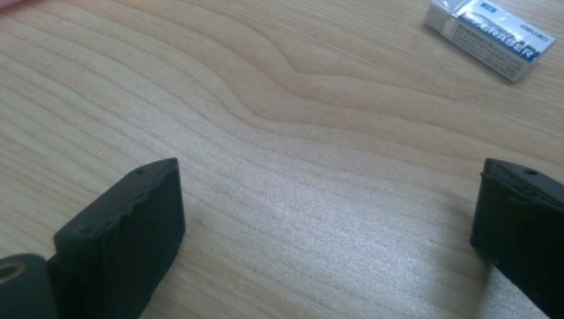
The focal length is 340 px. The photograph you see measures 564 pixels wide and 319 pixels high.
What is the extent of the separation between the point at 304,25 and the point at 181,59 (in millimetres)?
52

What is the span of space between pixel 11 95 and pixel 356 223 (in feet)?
0.433

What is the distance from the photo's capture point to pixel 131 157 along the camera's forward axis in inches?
4.49

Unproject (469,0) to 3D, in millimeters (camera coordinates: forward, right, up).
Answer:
(125, 72, 61)

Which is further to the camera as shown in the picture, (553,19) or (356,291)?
(553,19)

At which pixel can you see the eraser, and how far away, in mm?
(489, 33), 118 mm

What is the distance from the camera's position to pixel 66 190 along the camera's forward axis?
0.360 feet

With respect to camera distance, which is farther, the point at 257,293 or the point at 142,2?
the point at 142,2

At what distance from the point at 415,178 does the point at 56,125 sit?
0.405ft

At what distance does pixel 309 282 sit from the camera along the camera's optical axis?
9.3 cm

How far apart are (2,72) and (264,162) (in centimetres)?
11.0

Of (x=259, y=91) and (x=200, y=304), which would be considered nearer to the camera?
(x=200, y=304)

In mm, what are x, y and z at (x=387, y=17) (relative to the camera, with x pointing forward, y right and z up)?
(139, 44, 60)

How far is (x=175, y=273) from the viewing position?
0.316 feet

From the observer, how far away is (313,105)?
0.395 feet

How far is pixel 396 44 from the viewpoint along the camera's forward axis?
0.132 metres

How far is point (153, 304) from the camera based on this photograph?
0.093 meters

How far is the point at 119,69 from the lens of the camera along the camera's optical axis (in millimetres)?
132
